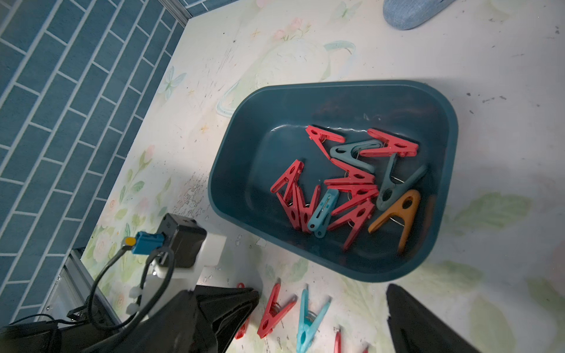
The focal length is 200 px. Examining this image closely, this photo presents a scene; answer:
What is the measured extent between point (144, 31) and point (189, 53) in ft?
0.518

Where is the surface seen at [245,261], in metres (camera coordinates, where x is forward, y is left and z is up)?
(0.278, 0.056, -0.102)

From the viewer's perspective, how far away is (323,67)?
316 millimetres

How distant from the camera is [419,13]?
0.780ft

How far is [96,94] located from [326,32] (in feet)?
1.959

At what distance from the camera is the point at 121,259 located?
425 mm

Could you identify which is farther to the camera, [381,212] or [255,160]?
[255,160]

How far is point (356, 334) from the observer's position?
197 mm

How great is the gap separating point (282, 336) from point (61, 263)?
2.233 ft

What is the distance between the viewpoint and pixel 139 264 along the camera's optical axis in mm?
390

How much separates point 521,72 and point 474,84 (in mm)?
35

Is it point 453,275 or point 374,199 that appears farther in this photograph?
point 374,199

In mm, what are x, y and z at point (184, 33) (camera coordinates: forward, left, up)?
(619, 315, 437)

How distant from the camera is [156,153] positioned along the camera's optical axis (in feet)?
1.589

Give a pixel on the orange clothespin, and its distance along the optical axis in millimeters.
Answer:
[410, 214], 190 millimeters

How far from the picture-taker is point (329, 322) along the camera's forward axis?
0.211 metres

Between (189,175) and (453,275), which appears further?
(189,175)

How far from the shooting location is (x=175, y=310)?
0.078 meters
